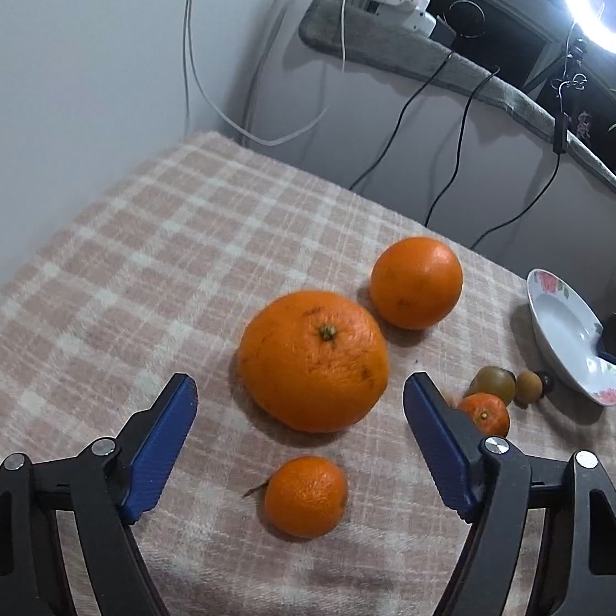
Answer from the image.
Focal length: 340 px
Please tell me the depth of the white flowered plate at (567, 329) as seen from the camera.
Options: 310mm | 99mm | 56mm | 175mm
310mm
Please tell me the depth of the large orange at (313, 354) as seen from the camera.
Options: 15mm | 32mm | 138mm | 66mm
138mm
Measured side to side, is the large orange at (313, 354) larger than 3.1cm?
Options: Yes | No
Yes
